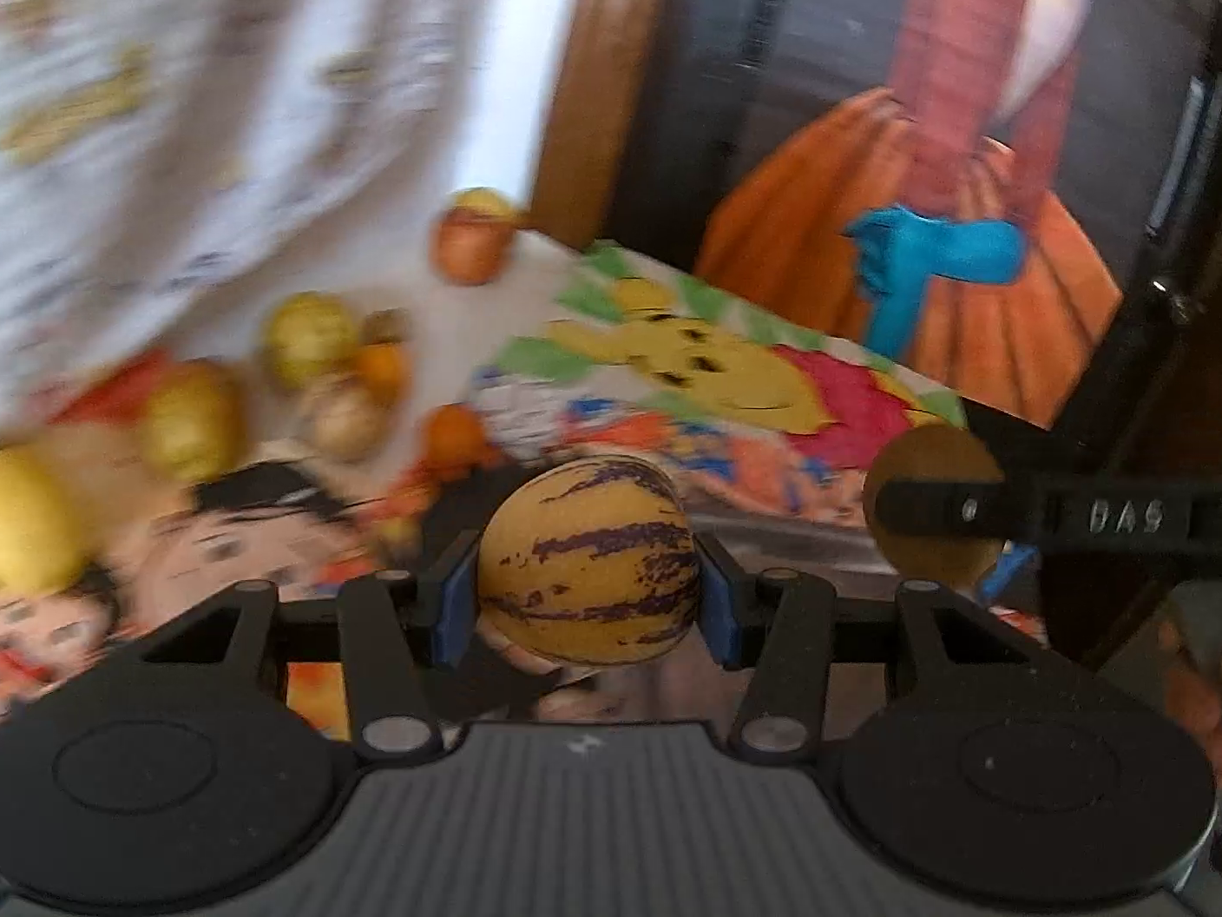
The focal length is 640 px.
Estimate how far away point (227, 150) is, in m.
0.261
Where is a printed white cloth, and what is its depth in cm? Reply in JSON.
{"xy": [168, 17], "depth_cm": 17.2}
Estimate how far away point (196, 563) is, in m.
0.219
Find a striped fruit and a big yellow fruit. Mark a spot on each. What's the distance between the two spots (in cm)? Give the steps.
Striped fruit: pixel (588, 562), depth ≈ 12.1 cm
Big yellow fruit: pixel (312, 331), depth ≈ 30.7 cm
Offset in the image plane ≈ 15.3 cm
Depth offset = 30.7 − 12.1 = 18.6 cm
Distance = √(offset in the image plane² + depth offset²) = √(15.3² + 18.6²) = 24.1 cm
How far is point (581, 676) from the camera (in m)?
0.229
